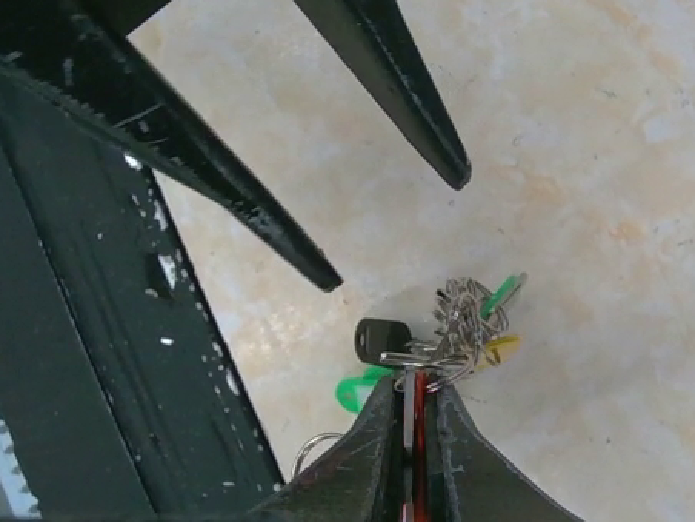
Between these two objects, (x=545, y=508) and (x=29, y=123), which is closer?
(x=545, y=508)

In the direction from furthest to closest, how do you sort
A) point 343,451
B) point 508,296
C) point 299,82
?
point 299,82, point 508,296, point 343,451

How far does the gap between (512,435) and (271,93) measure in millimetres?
214

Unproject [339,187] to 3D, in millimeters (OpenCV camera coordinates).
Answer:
(-3, -37, 347)

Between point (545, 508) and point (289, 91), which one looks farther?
point (289, 91)

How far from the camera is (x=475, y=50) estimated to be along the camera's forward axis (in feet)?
1.125

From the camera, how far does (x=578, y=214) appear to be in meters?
0.327

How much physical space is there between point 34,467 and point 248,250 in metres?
0.153

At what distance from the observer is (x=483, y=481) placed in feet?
0.275

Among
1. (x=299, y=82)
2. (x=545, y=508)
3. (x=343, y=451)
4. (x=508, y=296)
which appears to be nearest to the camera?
(x=545, y=508)

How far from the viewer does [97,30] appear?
0.373 feet

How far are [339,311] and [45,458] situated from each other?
6.48 inches

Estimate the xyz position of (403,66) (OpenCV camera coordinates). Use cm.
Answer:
(1.1, -3.7, 13.0)

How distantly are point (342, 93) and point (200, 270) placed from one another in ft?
0.382

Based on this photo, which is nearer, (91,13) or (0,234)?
(91,13)

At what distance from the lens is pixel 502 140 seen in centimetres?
33.7

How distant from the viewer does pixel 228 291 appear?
1.152 feet

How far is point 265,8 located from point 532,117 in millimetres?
151

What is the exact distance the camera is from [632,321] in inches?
12.54

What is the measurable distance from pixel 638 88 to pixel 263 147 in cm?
19.5

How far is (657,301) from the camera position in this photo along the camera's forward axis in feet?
1.042

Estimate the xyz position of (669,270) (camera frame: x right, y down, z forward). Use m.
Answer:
(0.163, 0.004, 0.318)

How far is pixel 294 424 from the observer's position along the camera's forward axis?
0.340 meters
